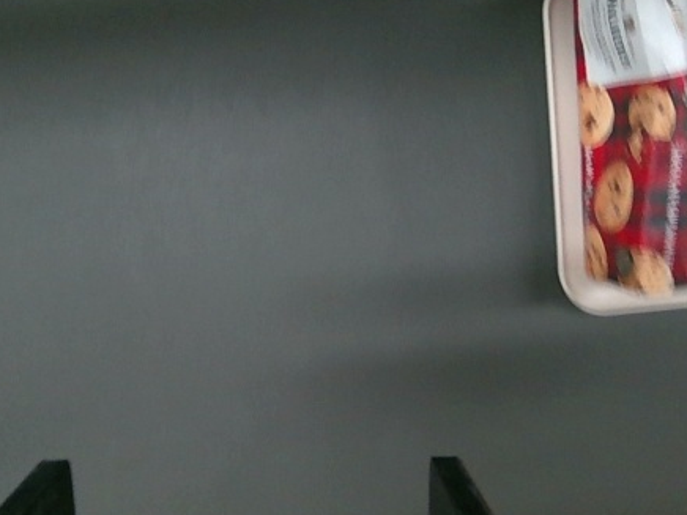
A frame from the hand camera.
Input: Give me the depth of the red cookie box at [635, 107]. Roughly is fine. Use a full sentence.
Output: The distance from the camera to the red cookie box is 40 cm.
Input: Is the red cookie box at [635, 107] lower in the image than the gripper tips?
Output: No.
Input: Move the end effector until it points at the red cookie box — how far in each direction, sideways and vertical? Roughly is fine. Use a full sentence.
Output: Centering the claw on the red cookie box means moving it 24 cm to the right and 12 cm up.
